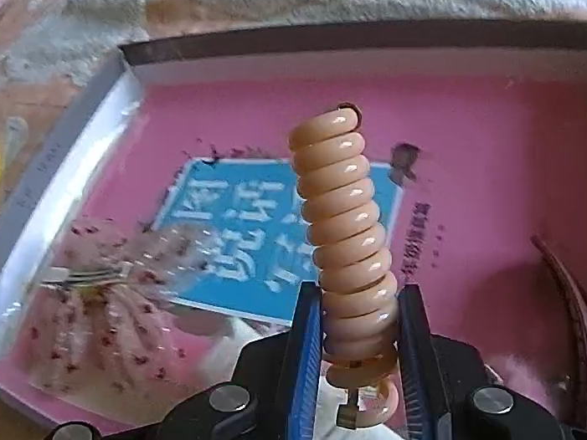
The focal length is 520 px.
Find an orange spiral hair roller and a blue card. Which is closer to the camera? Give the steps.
Orange spiral hair roller: at (352, 256), depth ≈ 11.2 cm
Blue card: at (249, 202), depth ≈ 24.5 cm
Comparison: 11.2 < 24.5
Answer: orange spiral hair roller
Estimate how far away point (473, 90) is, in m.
0.260
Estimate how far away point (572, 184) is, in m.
0.212
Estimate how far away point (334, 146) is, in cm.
11.4
